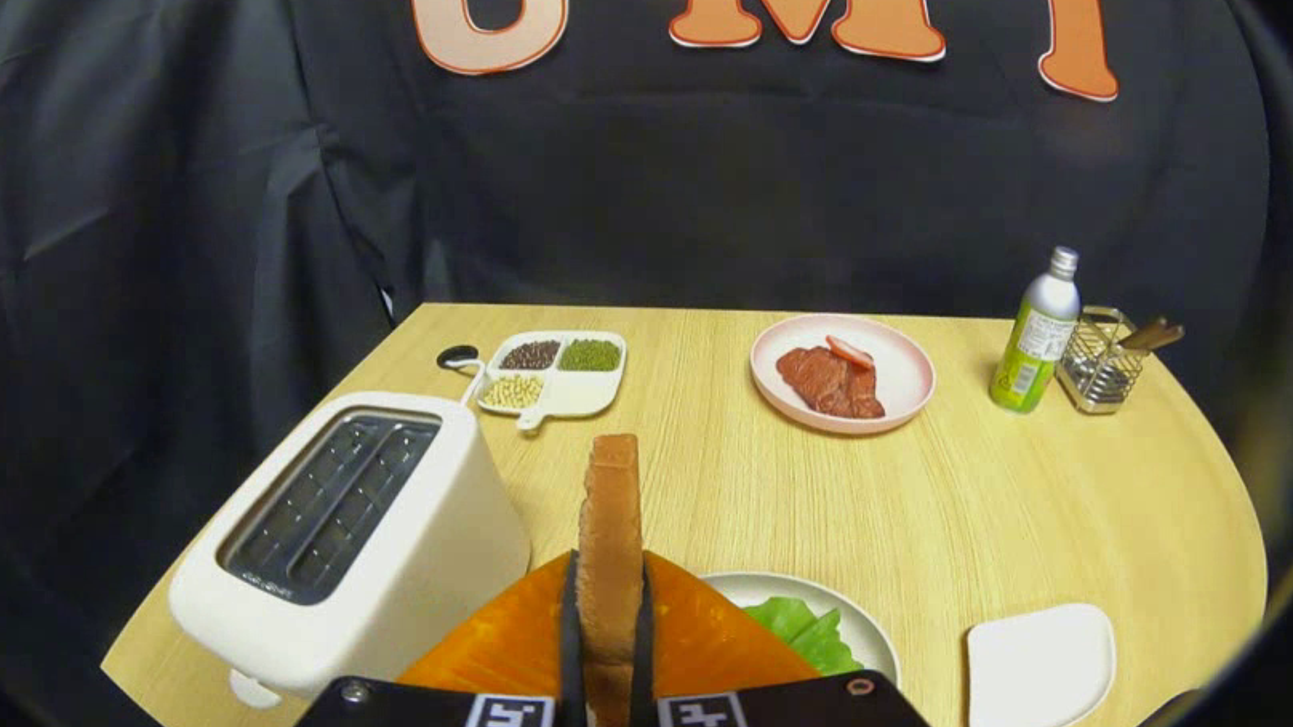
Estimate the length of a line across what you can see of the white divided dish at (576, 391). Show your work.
True span ≈ 16.0 cm
Opposite edges: (474, 383), (621, 376)
Span in the image = √((621 − 474)² + (383 − 376)²) = 147 px
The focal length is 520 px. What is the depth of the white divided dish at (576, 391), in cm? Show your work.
Distance = focal length × true span / span in the image = 520 × 16.0 / 147 = 56.6 cm
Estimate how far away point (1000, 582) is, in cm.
26.6
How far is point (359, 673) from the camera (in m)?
0.141
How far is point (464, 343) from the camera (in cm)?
67.5
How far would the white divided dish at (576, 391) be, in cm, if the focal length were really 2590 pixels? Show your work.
Distance = focal length × true span / span in the image = 2590 × 16.0 / 147 = 281.9 cm
